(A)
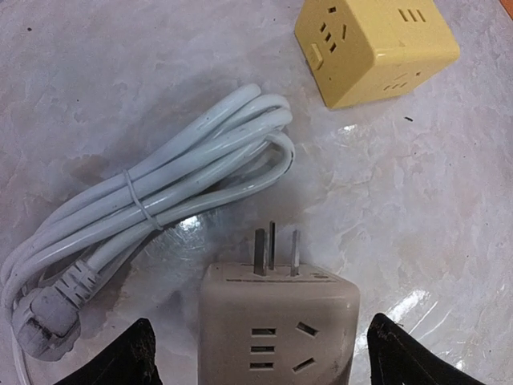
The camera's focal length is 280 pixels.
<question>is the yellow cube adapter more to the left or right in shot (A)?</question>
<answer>right</answer>
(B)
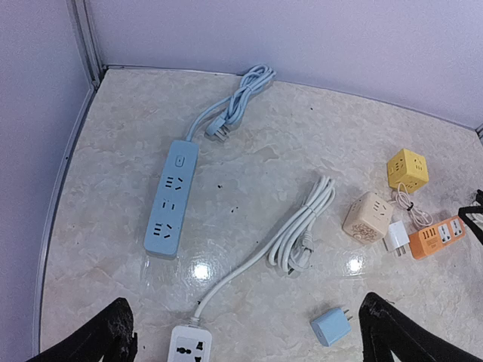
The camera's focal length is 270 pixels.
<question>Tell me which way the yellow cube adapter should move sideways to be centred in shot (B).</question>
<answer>left</answer>
